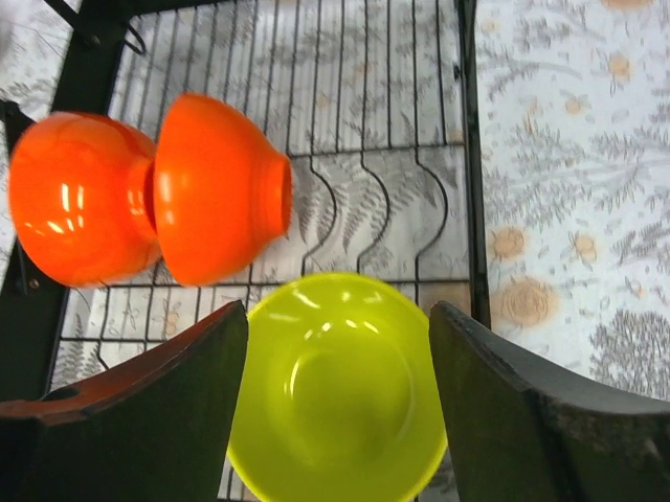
Input: distance from the surface at (x=374, y=471) to the surface at (x=36, y=332), in cm?
Output: I'd say 23 cm.
Input: Say how far the surface at (x=598, y=155) is from the surface at (x=631, y=284). In cm, please.
Output: ~9 cm
Input: Can you tell if the surface at (x=195, y=378) is closer to the camera than the surface at (x=664, y=370)? (Y/N)
Output: Y
Input: What depth does the camera see the surface at (x=374, y=471) at, in cm?
Output: 22 cm.
Input: is the camera less than 14 cm away from the surface at (x=134, y=460)
(Y/N)
Output: Y
Input: Where along the depth axis is the surface at (x=36, y=332), counting from the camera, in cm?
Output: I'd estimate 29 cm.
